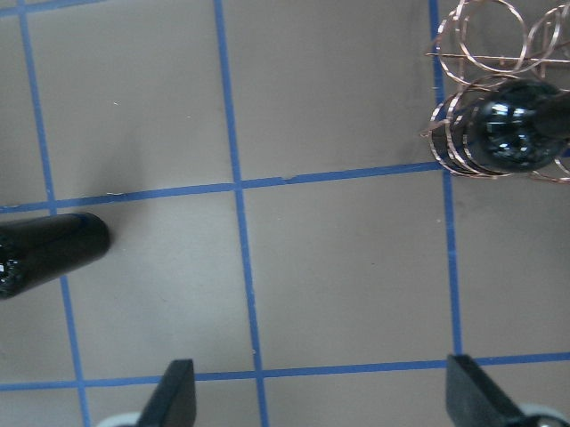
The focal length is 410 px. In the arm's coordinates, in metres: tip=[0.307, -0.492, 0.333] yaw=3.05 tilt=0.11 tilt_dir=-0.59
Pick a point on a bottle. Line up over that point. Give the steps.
Bottle: at (44, 248)
Where the gripper would land: (325, 250)
Gap right in the image ≈ -0.271 m
Gap up in the image ≈ 0.019 m
Image right, in the arm's axes = (cos(yaw), sin(yaw)) = (cos(3.05), sin(3.05)) = (-0.996, 0.091)
Image up, in the arm's axes = (-sin(yaw), cos(yaw)) = (-0.091, -0.996)
Move = gap right · image right + gap up · image up = -0.271 · (-0.996, 0.091) + 0.019 · (-0.091, -0.996) = (0.268, -0.044) m
Target = tip + move = (0.307, -0.492) + (0.268, -0.044) = (0.575, -0.536) m
Distance to move = √(0.268² + (-0.044)²) = 0.272 m
Lined up already (within 0.02 m)? 0.272 ≥ 0.02, so no
